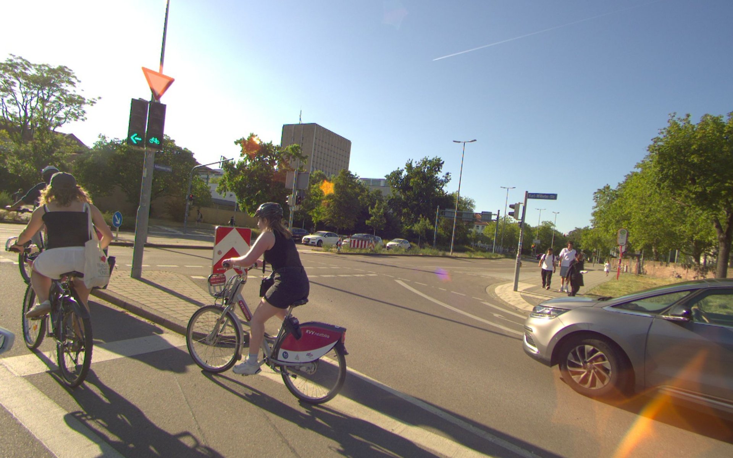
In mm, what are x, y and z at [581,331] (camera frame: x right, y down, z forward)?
(2589, 1076, 4573)

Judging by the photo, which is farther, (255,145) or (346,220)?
(346,220)

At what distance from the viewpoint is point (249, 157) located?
4643cm

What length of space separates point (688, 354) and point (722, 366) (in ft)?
0.89

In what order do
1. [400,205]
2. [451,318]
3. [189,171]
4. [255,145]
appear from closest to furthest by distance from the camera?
[451,318], [189,171], [255,145], [400,205]

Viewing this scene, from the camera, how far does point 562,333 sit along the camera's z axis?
15.7 ft

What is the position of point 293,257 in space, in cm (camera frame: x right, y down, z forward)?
(-66, 15, 331)

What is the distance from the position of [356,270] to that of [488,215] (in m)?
54.9

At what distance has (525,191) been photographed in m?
13.4

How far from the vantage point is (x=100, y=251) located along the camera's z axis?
3180mm

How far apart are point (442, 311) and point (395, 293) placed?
1755mm

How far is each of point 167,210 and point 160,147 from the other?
4566cm

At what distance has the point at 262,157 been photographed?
1819 inches

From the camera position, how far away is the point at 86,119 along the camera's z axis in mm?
53692

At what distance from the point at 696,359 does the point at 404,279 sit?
9557 millimetres

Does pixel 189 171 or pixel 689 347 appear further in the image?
pixel 189 171

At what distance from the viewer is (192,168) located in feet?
111

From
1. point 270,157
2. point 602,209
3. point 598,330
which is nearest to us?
point 598,330

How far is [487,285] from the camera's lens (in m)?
14.6

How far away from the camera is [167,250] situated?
14580 millimetres

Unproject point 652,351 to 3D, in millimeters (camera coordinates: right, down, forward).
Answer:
(3126, 1192, 4146)

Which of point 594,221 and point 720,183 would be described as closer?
point 720,183

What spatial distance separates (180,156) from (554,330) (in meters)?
34.9
